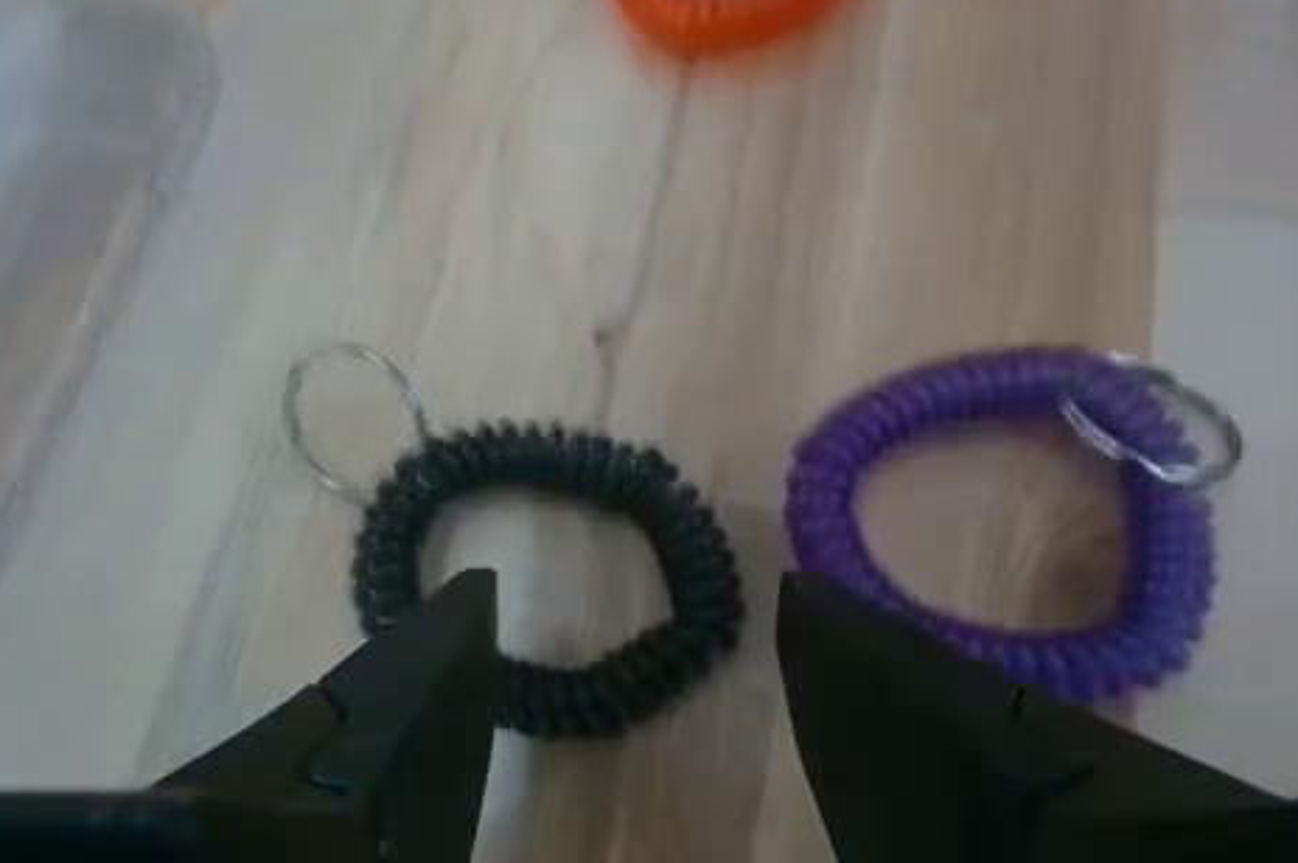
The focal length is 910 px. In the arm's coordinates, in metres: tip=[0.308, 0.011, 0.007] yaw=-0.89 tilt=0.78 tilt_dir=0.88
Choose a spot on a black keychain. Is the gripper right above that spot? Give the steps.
Black keychain: pixel (548, 575)
Going straight down, the gripper lands at: (661, 648)
Offset right in the image ≈ -0.017 m
Offset up in the image ≈ 0.012 m
Image right, in the arm's axes = (cos(yaw), sin(yaw)) = (cos(-0.89), sin(-0.89)) = (0.629, -0.777)
Image up, in the arm's axes = (-sin(yaw), cos(yaw)) = (0.777, 0.629)
Move = offset right × image right + offset up × image up = -0.017 × (0.629, -0.777) + 0.012 × (0.777, 0.629) = (-0.001, 0.021) m
Goal = tip + move = (0.308, 0.011) + (-0.001, 0.021) = (0.307, 0.032) m
Length of the move = √((-0.001)² + 0.021²) = 0.021 m
Lined up (within 0.02 m)? 0.021 ≥ 0.02, so no
